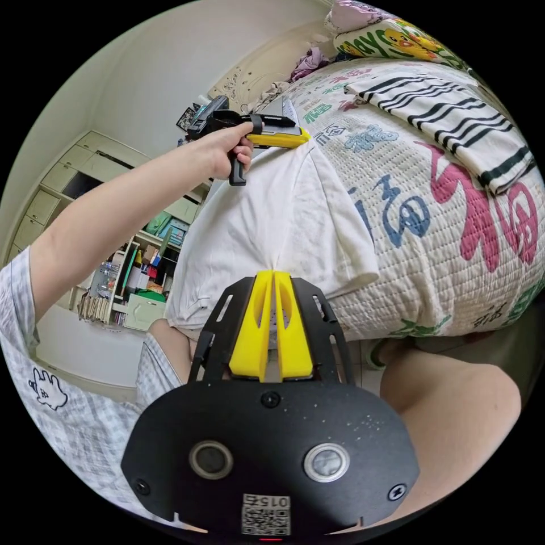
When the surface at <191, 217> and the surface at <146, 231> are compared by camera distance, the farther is the surface at <191, 217>.
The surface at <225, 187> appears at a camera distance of 40.1 cm.
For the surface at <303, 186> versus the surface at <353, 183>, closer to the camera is the surface at <353, 183>.
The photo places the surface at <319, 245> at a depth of 17.6 cm.
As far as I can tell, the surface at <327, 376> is 5.6 cm from the camera.
